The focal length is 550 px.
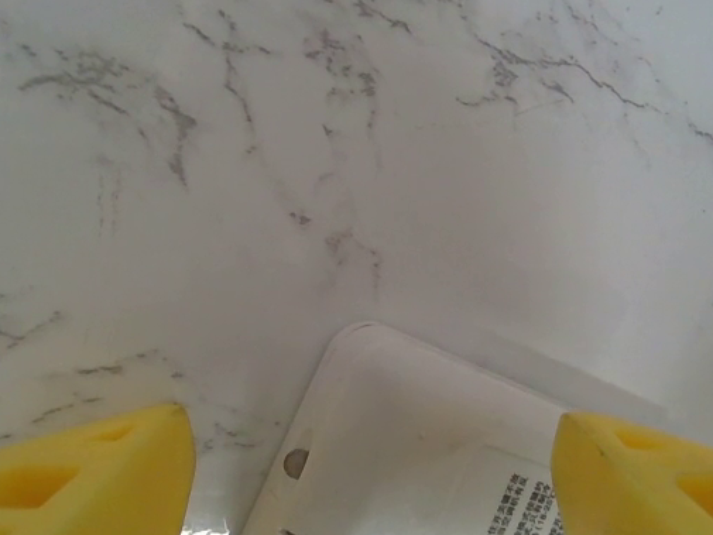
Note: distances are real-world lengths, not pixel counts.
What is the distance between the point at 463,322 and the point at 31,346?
7.7 cm

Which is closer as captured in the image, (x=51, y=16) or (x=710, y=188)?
(x=51, y=16)

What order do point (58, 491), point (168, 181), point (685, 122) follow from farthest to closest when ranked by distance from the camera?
point (685, 122)
point (168, 181)
point (58, 491)

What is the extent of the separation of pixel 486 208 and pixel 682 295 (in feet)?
0.211

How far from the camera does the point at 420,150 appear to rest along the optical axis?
104mm

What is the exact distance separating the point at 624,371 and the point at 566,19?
8.2 cm

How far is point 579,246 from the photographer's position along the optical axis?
4.79 inches

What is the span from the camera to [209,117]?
8.9cm

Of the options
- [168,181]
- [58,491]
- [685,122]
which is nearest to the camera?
[58,491]

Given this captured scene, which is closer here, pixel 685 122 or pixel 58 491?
pixel 58 491

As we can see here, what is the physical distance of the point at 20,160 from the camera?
0.080 meters

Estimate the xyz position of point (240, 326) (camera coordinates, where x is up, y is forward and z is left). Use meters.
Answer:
(-0.010, 0.096, 0.020)

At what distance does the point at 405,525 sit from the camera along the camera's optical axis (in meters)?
0.094

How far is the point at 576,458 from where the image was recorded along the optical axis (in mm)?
85

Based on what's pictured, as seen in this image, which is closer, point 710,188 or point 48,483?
point 48,483

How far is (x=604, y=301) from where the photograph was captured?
0.127 metres

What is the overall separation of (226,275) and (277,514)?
0.040 meters

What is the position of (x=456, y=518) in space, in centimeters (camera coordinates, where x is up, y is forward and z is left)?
(-4.5, 9.7, -1.8)

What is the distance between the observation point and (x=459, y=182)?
10.8 cm

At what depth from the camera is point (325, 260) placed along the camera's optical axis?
100mm

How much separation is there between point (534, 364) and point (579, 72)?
64 millimetres

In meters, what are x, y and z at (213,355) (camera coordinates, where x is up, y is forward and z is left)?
(-0.015, 0.095, 0.024)
